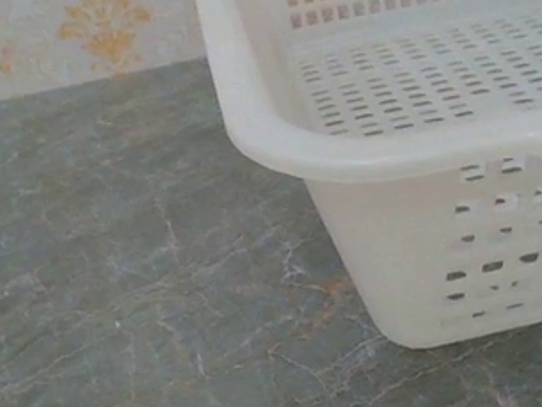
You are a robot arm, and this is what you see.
> Can you tell how far the spot at (478, 198) is from the camera?
A: 3.2 inches
B: 0.8 inches
C: 6.5 inches
D: 1.6 inches
C
> Give me the range from the camera to the spot at (494, 247).
A: 7.3 inches
B: 1.4 inches
C: 4.2 inches
D: 2.4 inches
A
> Depth estimate for the spot at (139, 93), please.
A: 17.8 inches
B: 25.0 inches
A
> Checking: how far is the spot at (317, 313) from my camera right now?
A: 41.6 inches
B: 10.2 inches
C: 20.6 inches
B
